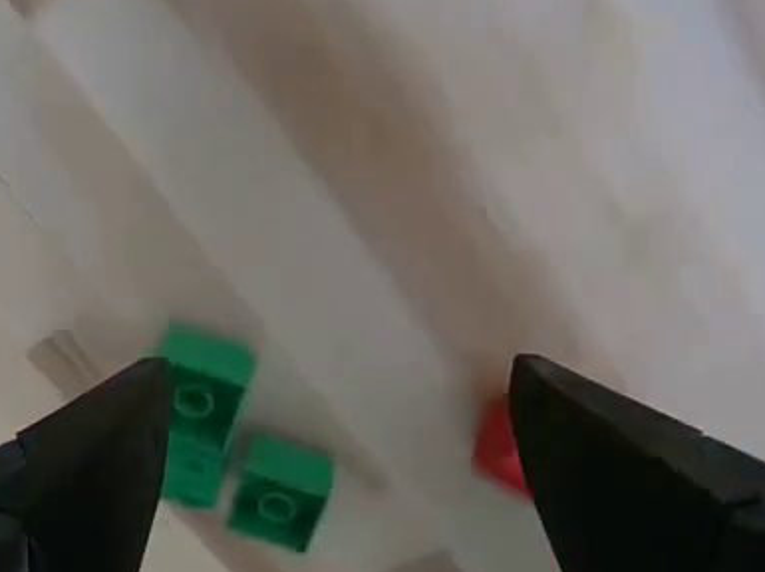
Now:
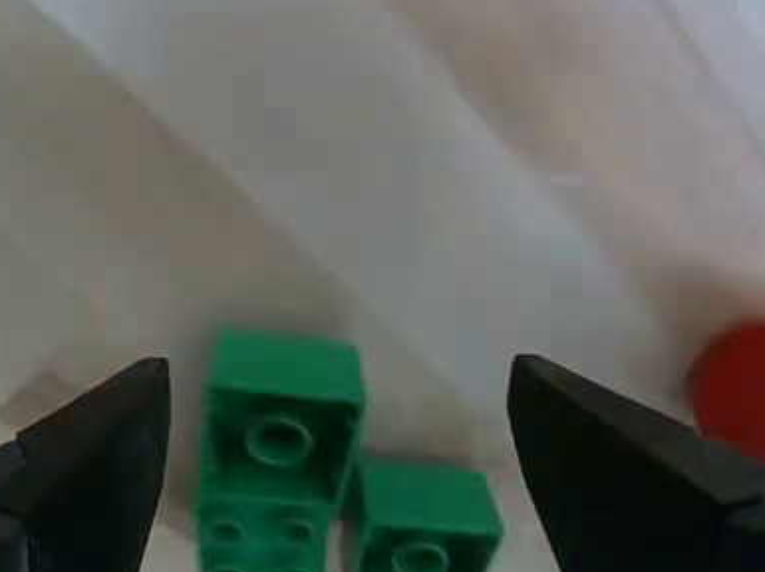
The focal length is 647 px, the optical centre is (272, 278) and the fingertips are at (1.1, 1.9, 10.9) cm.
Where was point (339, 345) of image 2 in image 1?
[244, 349]
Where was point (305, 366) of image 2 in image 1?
[214, 356]
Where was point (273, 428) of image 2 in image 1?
[191, 392]
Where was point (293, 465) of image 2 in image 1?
[198, 419]
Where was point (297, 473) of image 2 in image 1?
[200, 425]
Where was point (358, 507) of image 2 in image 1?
[239, 459]
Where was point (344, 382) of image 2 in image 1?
[242, 373]
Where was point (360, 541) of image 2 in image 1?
[237, 483]
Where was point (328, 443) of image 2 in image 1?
[223, 410]
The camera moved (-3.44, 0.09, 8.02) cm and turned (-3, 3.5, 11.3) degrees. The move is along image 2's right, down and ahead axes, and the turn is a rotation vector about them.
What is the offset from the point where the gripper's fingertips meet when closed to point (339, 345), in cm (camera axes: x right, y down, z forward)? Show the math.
Match in image 1: (244, 349)
Lens distortion: small
Corrected for the turn = (244, 349) rotated by (3, -3.5, -11.3) degrees = (216, 323)
Disparity in x = 216 - 339 = -123 px
Pixels from centre = 216 - 272 = -56 px
Depth = (focal length * move right - pixels from centre * move ahead) / disparity = (647 * (-3.44) - (-56) * 8.02) / (-123) = (-2225.68 - (-449.12)) / (-123) = -1776.56 / (-123) = 14.4 cm
Right of the camera = (x - centre x) * depth / focal length = (339 - 272) * 14.4 / 647 = 1.5 cm
Down from the camera = (y - centre y) * depth / focal length = (345 - 278) * 14.4 / 647 = 1.5 cm
From the fingertips = (right, down, depth) - fingertips = (1.5, 1.5, 14.4) - (1.1, 1.9, 10.9) = (0.4, -0.4, 3.5) cm
Would closing now pinch that exact spot? no
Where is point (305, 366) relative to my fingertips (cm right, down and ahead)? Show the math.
Match in image 1: (214, 356)
Lens distortion: small
Corrected for the turn = (214, 356) rotated by (3, -3.5, -11.3) degrees = (188, 336)
Disparity in x = 188 - 305 = -117 px
Pixels from centre = 188 - 272 = -84 px
Depth = (focal length * move right - pixels from centre * move ahead) / disparity = (647 * (-3.44) - (-84) * 8.02) / (-117) = (-2225.68 - (-673.68)) / (-117) = -1552 / (-117) = 13.3 cm
Right of the camera = (x - centre x) * depth / focal length = (305 - 272) * 13.3 / 647 = 0.7 cm
Down from the camera = (y - centre y) * depth / focal length = (366 - 278) * 13.3 / 647 = 1.8 cm
From the fingertips = (right, down, depth) - fingertips = (0.7, 1.8, 13.3) - (1.1, 1.9, 10.9) = (-0.4, -0.1, 2.4) cm
Would closing now pinch that exact spot? no
